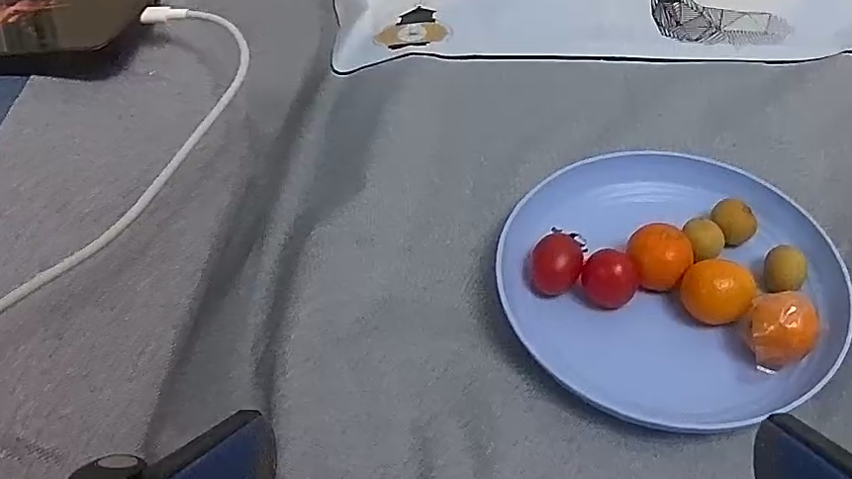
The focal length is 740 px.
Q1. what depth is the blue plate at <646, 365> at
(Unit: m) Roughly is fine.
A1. roughly 0.37 metres

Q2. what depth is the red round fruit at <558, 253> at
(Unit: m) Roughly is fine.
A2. roughly 0.39 metres

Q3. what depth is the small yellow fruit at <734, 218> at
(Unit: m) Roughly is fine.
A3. roughly 0.42 metres

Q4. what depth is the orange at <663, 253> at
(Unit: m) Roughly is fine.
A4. roughly 0.39 metres

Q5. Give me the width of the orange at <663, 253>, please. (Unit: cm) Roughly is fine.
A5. roughly 3 centimetres

